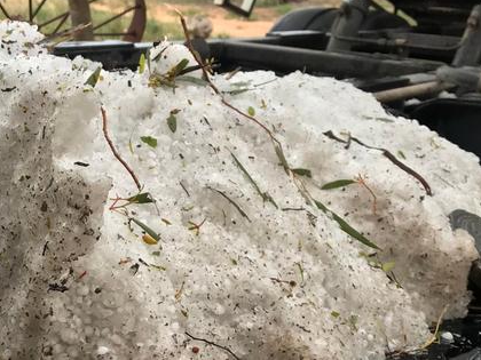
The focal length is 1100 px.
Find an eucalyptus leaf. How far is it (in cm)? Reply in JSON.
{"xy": [346, 226], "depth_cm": 121.0}
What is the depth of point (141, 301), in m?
1.021
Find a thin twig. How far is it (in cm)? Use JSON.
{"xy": [386, 156], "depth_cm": 134.8}
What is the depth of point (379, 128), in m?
1.438
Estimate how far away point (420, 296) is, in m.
1.250
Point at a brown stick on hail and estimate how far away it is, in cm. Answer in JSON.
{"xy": [116, 152], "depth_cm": 108.9}
